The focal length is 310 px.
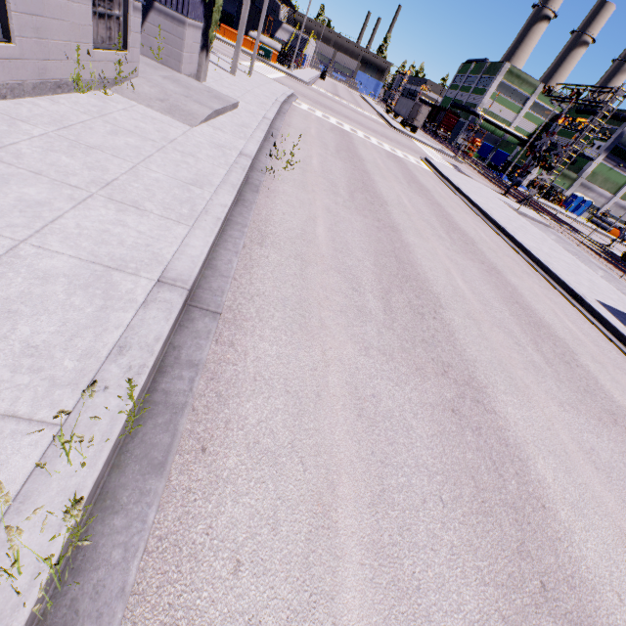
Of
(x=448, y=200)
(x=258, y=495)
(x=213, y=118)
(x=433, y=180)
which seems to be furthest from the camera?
(x=433, y=180)

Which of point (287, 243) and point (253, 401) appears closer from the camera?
point (253, 401)

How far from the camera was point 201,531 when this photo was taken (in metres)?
2.16

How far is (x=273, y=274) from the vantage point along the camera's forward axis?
4.82 m

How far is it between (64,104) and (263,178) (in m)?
3.89

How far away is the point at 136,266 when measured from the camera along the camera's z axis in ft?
11.2

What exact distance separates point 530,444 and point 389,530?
2.77m

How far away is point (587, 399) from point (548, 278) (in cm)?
730

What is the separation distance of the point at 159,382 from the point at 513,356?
19.8 feet

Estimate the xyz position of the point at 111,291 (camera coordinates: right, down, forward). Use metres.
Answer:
(-1.95, -0.20, 3.03)

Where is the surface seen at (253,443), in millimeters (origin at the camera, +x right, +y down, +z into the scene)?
(-521, 1149, 2754)

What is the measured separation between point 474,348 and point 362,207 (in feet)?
17.7

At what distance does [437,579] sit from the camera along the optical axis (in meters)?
2.52

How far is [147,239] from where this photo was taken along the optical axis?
383cm

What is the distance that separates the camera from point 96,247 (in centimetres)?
338

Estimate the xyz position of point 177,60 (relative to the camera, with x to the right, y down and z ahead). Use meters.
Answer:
(-4.52, -8.43, 10.44)

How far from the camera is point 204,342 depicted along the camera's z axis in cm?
326

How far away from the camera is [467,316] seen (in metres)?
6.46

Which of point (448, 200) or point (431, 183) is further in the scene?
point (431, 183)

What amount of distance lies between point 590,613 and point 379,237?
6.92 metres

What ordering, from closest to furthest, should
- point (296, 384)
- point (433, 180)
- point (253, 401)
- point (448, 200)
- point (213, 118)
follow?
point (253, 401), point (296, 384), point (213, 118), point (448, 200), point (433, 180)

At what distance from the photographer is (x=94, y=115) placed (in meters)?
5.91
